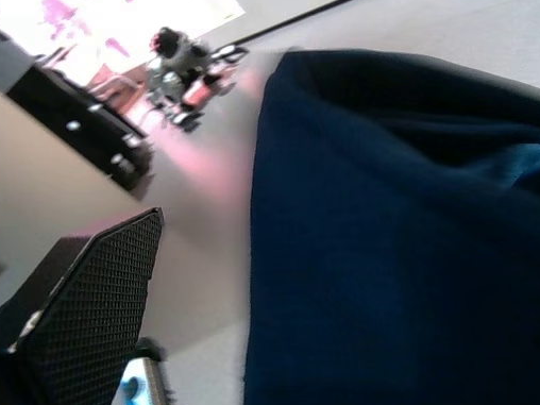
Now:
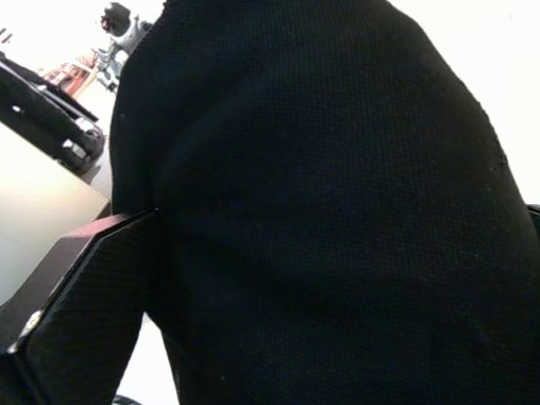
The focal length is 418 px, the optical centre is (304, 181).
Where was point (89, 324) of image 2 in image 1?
on the gripper
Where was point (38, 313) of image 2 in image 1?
on the gripper
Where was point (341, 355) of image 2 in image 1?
out of view
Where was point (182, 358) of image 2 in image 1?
on the gripper
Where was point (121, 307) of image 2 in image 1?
on the gripper
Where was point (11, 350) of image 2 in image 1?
on the gripper
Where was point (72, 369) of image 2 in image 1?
on the gripper
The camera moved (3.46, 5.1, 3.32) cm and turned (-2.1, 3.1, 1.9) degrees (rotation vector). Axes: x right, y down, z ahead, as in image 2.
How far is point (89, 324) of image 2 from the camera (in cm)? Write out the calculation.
Match in image 1: it moves with the camera, so can't triangulate
Depth ≈ 7.2 cm
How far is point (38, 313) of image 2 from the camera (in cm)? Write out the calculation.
Match in image 1: it moves with the camera, so can't triangulate
Depth ≈ 6.1 cm
